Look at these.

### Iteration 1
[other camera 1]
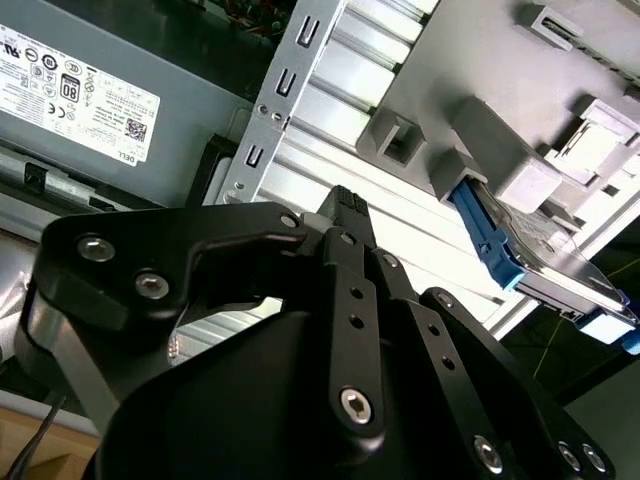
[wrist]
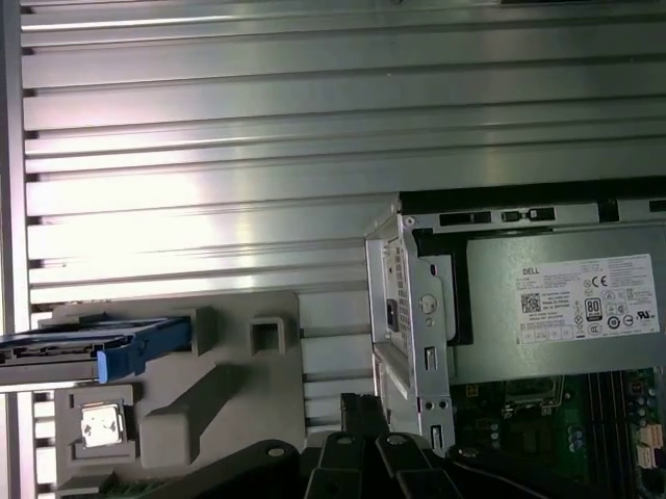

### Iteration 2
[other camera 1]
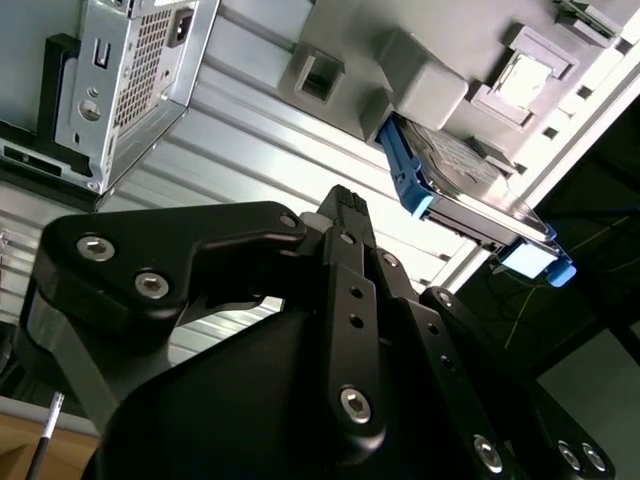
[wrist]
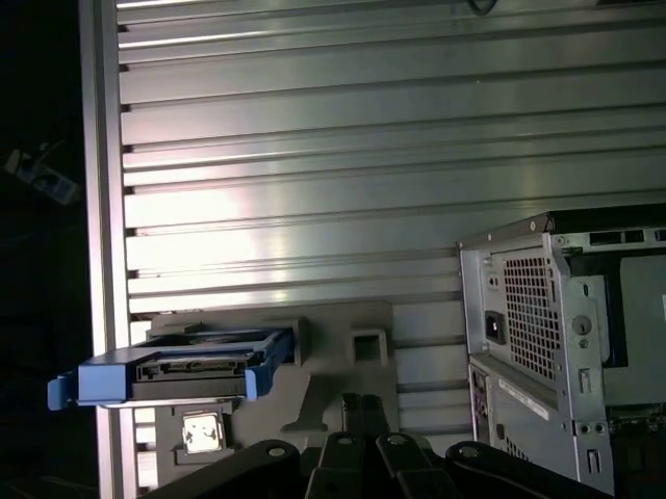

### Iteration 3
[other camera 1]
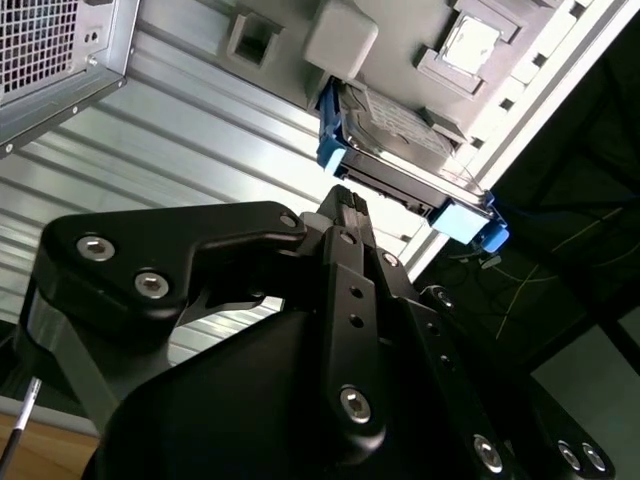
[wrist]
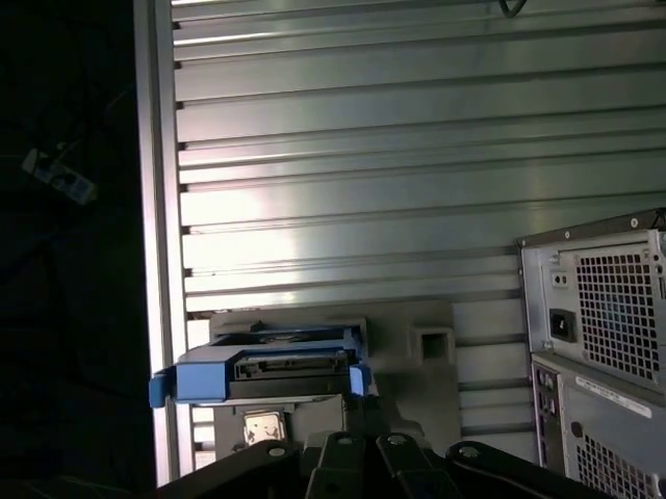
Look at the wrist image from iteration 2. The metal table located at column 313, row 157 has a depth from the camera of three hundred eighty-three millimetres.
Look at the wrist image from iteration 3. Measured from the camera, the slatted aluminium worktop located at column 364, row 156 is three hundred eighty-two millimetres away.
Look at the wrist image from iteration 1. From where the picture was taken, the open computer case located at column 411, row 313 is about two hundred three millimetres away.
